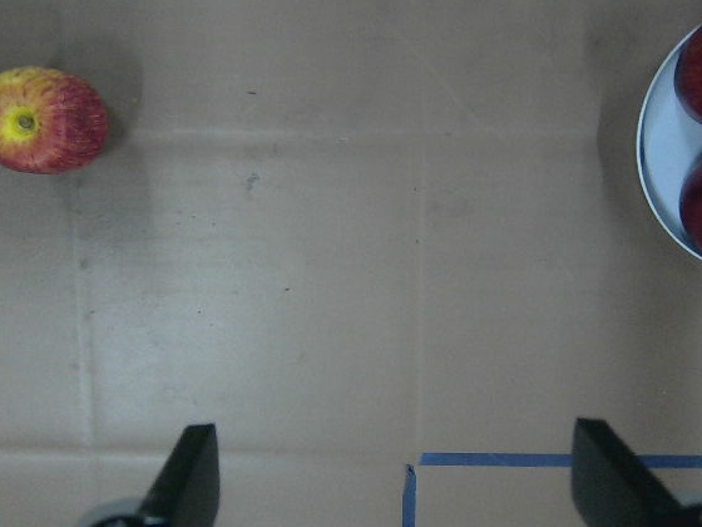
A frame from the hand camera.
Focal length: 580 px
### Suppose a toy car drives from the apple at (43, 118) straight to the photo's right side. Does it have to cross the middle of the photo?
yes

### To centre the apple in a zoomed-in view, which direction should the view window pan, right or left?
left

